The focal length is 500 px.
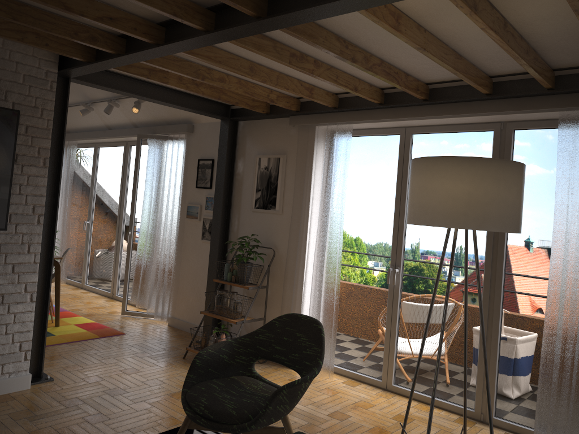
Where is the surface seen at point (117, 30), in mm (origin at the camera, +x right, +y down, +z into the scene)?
(-959, -922, 2789)

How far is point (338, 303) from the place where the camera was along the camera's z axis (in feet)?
14.1

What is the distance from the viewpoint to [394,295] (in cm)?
425

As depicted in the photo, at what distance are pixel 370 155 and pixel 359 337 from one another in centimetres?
164

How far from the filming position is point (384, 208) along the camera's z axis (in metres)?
4.40

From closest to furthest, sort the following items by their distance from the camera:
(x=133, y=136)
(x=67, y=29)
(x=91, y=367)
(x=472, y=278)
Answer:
(x=67, y=29), (x=472, y=278), (x=91, y=367), (x=133, y=136)

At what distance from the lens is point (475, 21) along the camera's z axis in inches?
89.4

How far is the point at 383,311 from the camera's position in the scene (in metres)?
4.33

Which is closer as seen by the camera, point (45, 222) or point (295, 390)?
point (295, 390)

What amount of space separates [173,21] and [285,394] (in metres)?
2.14

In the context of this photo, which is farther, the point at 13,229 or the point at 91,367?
the point at 91,367

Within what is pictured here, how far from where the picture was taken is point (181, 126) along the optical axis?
19.2ft

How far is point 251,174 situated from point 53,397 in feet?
8.68

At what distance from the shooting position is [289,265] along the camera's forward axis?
4.67 m

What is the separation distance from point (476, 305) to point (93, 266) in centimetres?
578

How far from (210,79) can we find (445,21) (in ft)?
6.16

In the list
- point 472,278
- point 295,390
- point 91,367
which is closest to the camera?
point 295,390

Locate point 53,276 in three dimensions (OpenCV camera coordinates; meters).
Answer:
(-2.74, 0.94, 5.81)

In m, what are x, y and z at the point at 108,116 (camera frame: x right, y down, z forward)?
(-2.44, -1.07, 6.78)

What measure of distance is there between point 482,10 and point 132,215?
493 centimetres

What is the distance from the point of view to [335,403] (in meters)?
3.87

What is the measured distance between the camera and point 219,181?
17.1ft

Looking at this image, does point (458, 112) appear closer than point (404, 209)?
Yes
